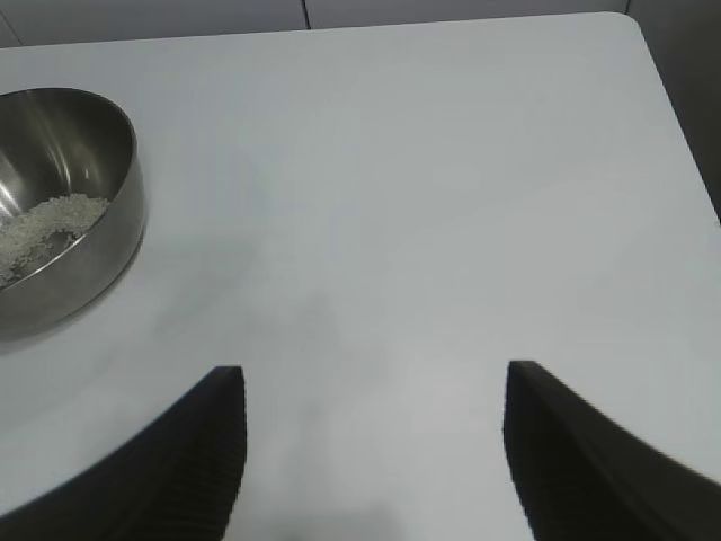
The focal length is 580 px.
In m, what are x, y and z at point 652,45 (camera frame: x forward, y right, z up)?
(0.648, 0.320, 0.236)

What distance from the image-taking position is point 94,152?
0.47 meters

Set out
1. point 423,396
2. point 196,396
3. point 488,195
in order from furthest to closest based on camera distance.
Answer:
point 488,195
point 423,396
point 196,396

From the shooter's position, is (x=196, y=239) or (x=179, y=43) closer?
(x=196, y=239)

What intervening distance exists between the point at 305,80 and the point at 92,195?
0.22 m

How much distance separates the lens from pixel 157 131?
52.4 cm

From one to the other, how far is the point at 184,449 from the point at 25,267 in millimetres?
415

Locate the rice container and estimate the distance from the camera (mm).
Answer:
[108, 242], 373 mm

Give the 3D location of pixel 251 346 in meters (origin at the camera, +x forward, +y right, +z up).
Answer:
(0.367, -0.071, -0.056)

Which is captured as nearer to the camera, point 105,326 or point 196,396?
point 196,396

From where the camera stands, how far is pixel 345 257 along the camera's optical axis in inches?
16.16

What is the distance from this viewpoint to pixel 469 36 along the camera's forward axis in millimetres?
601

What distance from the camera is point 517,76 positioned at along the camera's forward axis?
547 mm

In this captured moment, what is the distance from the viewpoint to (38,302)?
0.35 metres

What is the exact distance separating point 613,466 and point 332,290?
0.32 metres

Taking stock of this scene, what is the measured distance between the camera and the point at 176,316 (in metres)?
0.39

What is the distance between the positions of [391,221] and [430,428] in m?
0.16

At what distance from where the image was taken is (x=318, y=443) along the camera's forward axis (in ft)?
1.06
